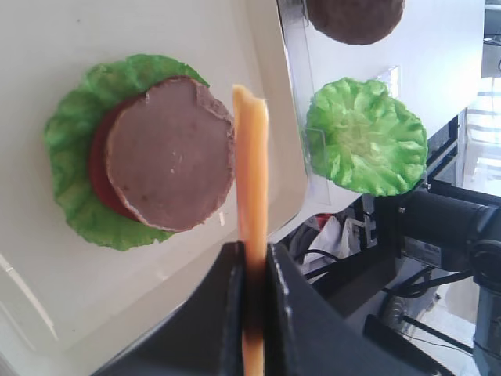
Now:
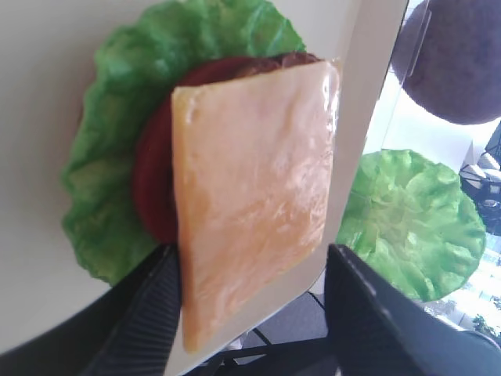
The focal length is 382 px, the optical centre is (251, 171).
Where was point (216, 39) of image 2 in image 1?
[112, 93]
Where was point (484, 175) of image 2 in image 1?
out of view
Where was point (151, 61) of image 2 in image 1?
[74, 125]
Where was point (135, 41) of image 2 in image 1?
[60, 121]
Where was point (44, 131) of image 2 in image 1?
[46, 178]
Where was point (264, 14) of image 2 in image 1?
[139, 62]
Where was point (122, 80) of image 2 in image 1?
[62, 142]
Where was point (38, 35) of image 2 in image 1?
[19, 134]
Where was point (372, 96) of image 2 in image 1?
[280, 55]
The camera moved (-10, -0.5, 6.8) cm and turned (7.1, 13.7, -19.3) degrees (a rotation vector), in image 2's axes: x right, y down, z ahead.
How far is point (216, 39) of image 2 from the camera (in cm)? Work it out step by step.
In image 1: (112, 93)
Lens distortion: small
With the camera's turn undone = (112, 93) rotated by (-7.1, -13.7, 19.3) degrees = (34, 73)
Parallax in x = 34 - 216 = -182 px
Pixels from centre = 34 - 251 = -217 px
Depth = (focal length · move right - pixels from centre · move ahead) / parallax = (382 · (-10) - (-217) · 6.8) / (-182) = (-3820 - (-1475.6)) / (-182) = -2344.4 / (-182) = 12.9 cm
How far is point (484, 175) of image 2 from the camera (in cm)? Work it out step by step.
In image 1: out of view, so can't triangulate
Estimated depth ≈ 129.4 cm
